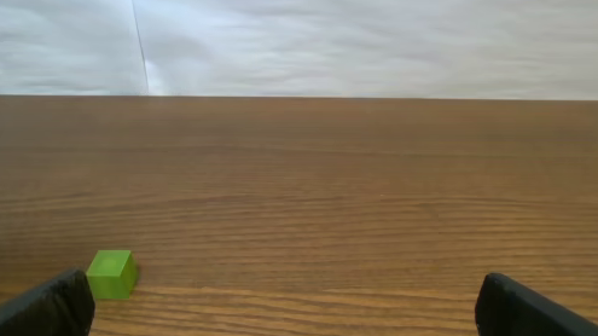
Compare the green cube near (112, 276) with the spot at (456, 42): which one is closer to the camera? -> the green cube near (112, 276)
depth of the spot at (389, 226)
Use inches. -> 14.8 in
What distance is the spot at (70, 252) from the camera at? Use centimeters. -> 33.7 cm
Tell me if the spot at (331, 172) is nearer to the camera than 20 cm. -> no
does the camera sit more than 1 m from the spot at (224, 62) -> no
